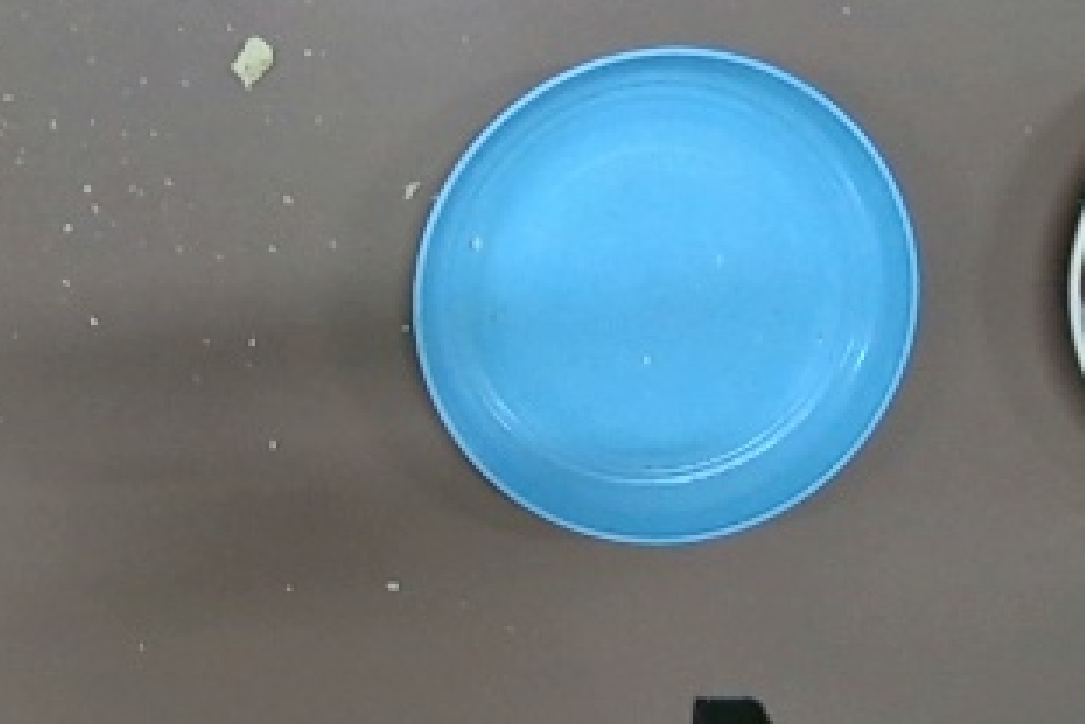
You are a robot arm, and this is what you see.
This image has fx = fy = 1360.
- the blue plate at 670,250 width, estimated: 19.9 cm
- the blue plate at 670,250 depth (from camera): 54.5 cm
